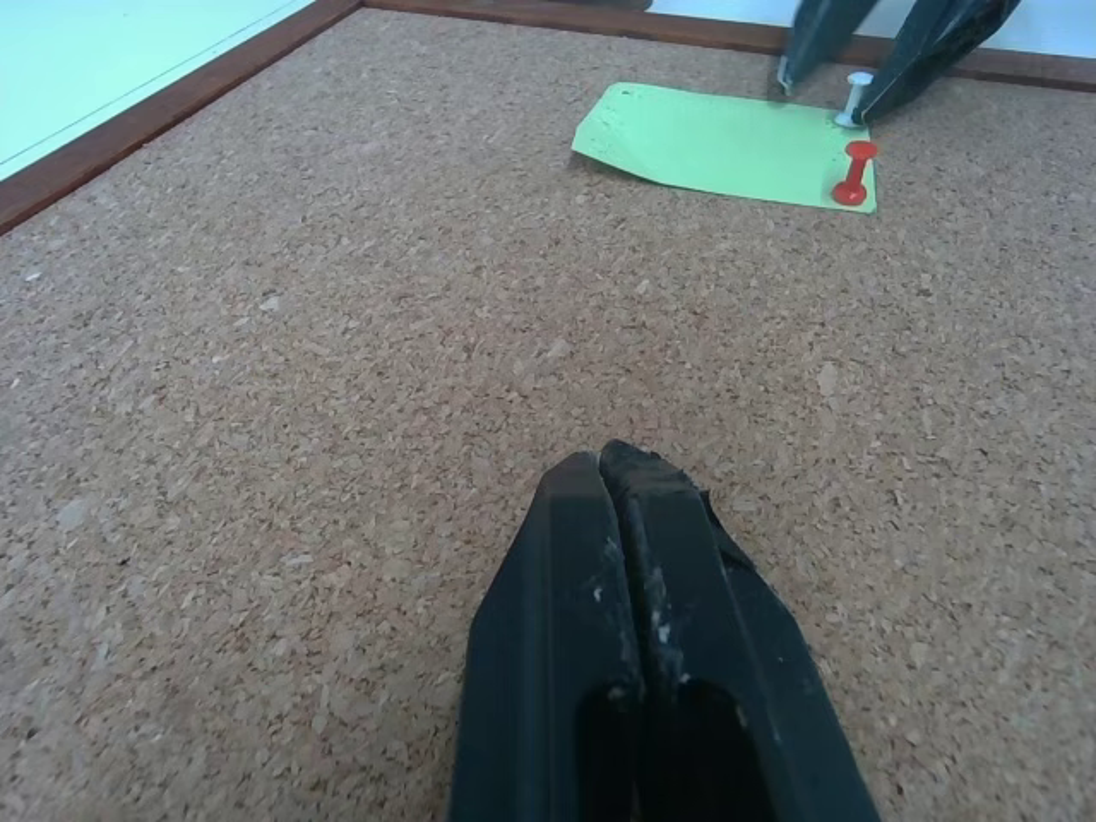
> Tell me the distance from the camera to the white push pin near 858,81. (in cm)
17.4 cm.
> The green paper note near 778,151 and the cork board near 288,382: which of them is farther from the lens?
The green paper note.
